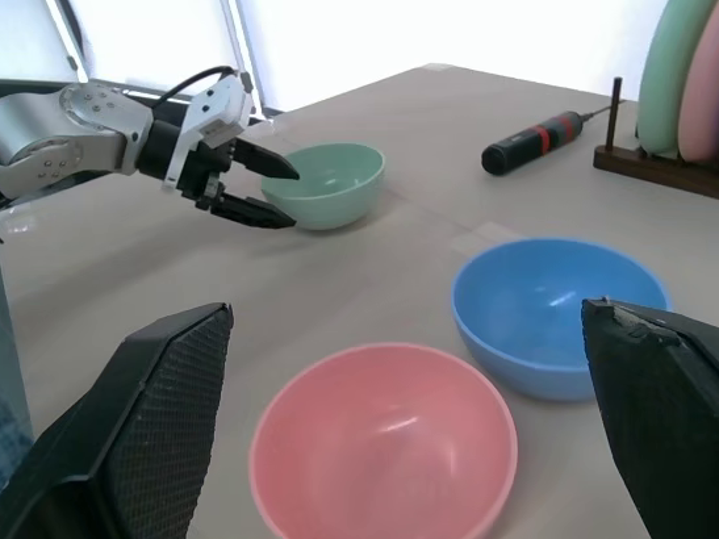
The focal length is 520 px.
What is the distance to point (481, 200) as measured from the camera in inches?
20.87

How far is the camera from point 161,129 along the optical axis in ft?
1.390

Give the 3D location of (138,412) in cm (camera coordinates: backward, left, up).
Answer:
(-6.3, 2.7, -1.7)

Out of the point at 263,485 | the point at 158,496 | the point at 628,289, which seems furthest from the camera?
the point at 628,289

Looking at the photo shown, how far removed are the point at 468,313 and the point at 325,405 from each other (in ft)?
0.377

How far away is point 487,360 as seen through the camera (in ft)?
1.029

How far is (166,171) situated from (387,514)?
31.9cm

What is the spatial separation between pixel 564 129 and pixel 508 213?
170mm

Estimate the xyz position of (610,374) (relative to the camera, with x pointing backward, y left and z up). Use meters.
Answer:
(-0.088, -0.042, -0.018)

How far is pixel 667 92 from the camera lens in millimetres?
455

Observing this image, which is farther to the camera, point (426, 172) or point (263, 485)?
point (426, 172)

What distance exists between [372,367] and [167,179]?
241mm

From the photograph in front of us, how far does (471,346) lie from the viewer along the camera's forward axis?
1.041 ft

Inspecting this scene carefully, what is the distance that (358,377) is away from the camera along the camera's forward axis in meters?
0.315

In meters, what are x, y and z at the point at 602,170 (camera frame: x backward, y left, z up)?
(-0.554, -0.262, 0.107)

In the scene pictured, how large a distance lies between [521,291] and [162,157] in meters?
0.306

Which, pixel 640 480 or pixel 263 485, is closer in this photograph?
pixel 640 480

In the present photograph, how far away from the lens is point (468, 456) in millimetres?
295

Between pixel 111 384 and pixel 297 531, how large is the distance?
214 millimetres

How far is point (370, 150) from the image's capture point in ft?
1.831

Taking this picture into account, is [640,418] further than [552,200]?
No

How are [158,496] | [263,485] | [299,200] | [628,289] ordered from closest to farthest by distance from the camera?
[158,496] < [263,485] < [628,289] < [299,200]

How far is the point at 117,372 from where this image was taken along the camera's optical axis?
70 millimetres
